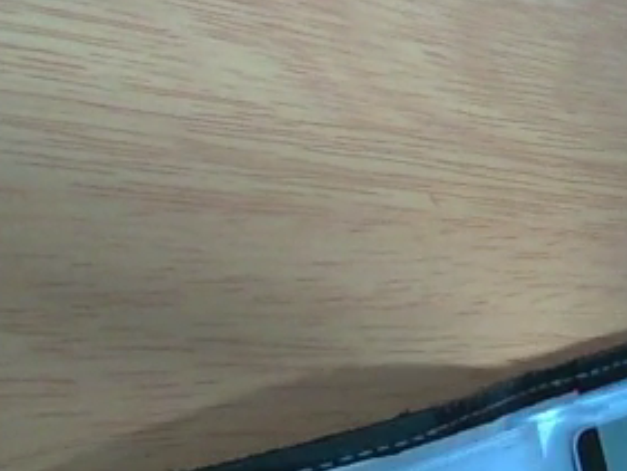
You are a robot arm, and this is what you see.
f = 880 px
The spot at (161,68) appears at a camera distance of 0.127 m.
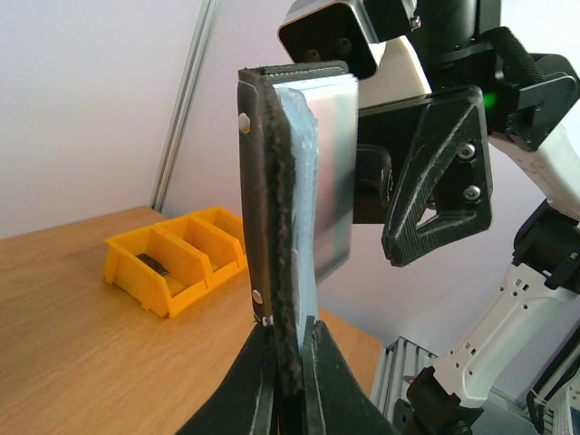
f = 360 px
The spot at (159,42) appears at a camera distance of 0.760 m.
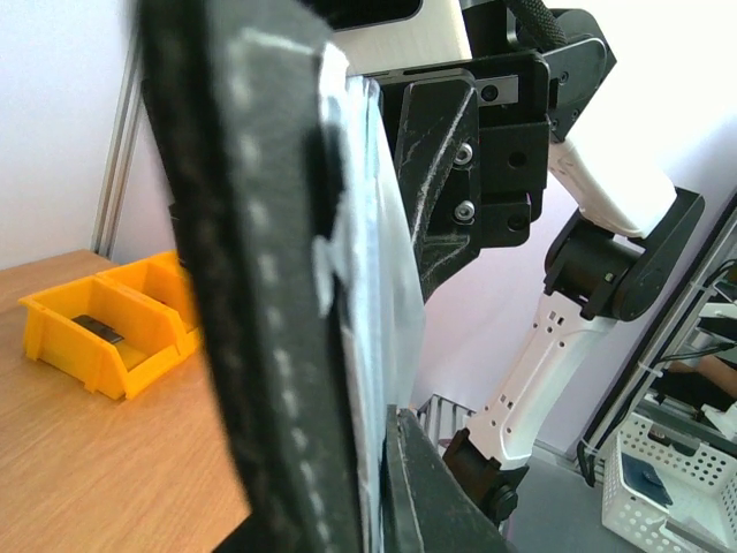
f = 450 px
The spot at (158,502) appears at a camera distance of 0.463 m.
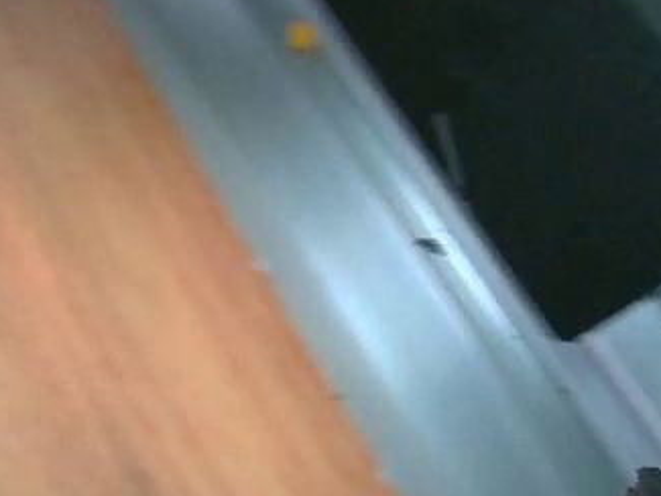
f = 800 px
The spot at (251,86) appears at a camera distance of 0.142 m.
